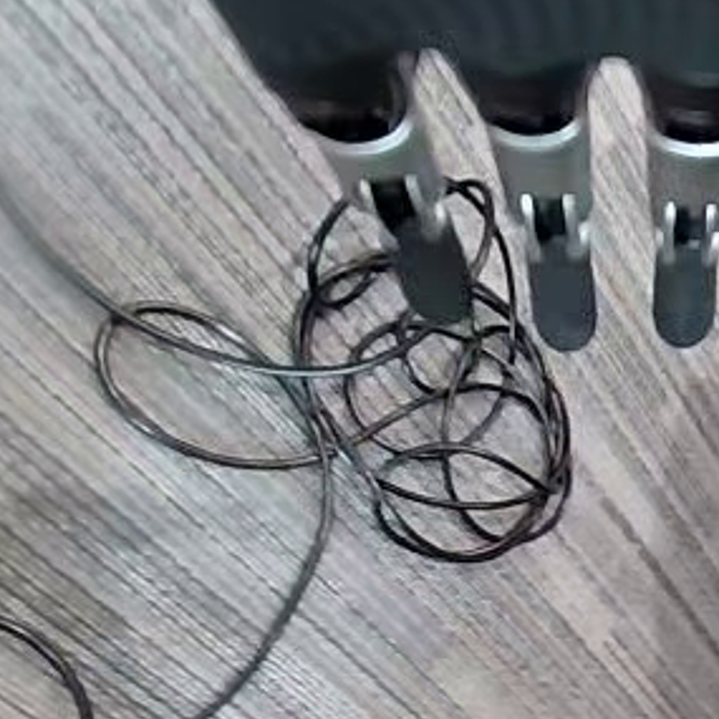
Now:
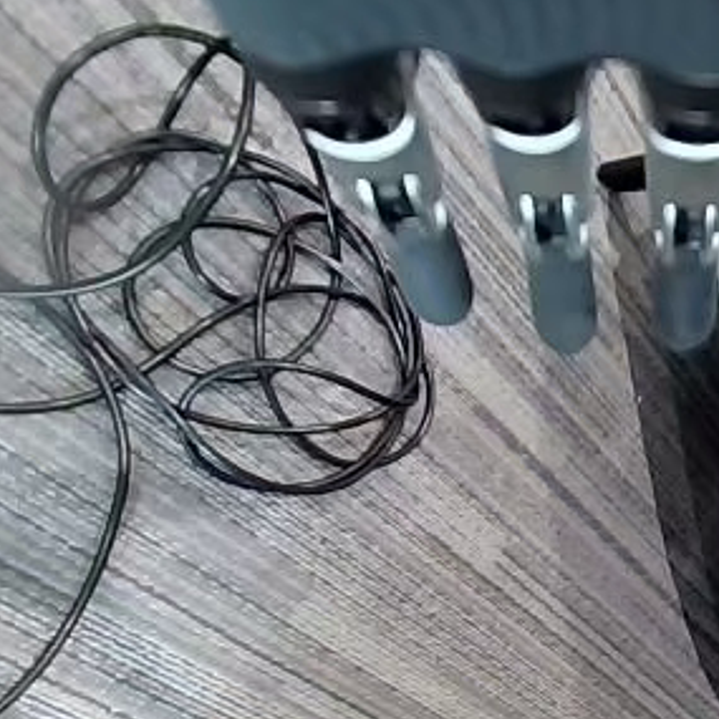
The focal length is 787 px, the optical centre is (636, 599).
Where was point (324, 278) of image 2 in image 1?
[498, 378]
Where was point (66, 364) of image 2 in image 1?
[292, 432]
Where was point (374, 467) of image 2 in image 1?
[516, 544]
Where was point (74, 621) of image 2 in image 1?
[261, 654]
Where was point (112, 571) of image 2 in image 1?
[297, 612]
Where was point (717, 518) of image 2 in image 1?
out of view
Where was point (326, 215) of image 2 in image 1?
[509, 328]
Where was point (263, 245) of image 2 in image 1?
[455, 348]
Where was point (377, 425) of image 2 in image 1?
[523, 507]
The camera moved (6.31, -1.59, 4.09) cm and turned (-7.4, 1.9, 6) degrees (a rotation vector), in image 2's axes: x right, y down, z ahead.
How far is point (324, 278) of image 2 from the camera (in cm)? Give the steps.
Same point in image 1: (498, 378)
Lens distortion: small
Corrected for the turn = (498, 378) rotated by (7.4, -1.9, -6) degrees = (435, 280)
Parallax in x = 435 - 324 = 111 px
Pixels from centre = 435 - 636 = -201 px
Depth = (focal length * move right - pixels from centre * move ahead) / parallax = (787 * 6.31 - (-201) * 4.09) / 111 = (4965.97 - (-822.09)) / 111 = 5788.06 / 111 = 52.1 cm
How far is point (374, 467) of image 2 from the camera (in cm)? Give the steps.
Same point in image 1: (516, 544)
Lens distortion: small
Corrected for the turn = (516, 544) rotated by (7.4, -1.9, -6) degrees = (476, 455)
Parallax in x = 476 - 374 = 102 px
Pixels from centre = 476 - 636 = -160 px
Depth = (focal length * move right - pixels from centre * move ahead) / parallax = (787 * 6.31 - (-160) * 4.09) / 102 = (4965.97 - (-654.4)) / 102 = 5620.37 / 102 = 55.1 cm
